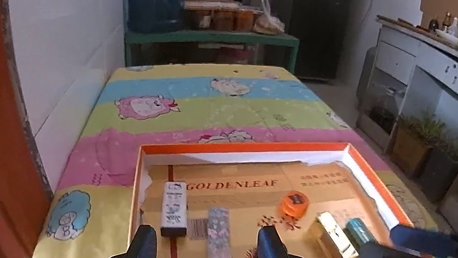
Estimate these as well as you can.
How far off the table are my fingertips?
115 mm
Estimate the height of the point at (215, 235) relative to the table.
22 mm
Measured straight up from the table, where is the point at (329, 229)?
18 mm
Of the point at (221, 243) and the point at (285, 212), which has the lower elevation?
the point at (285, 212)
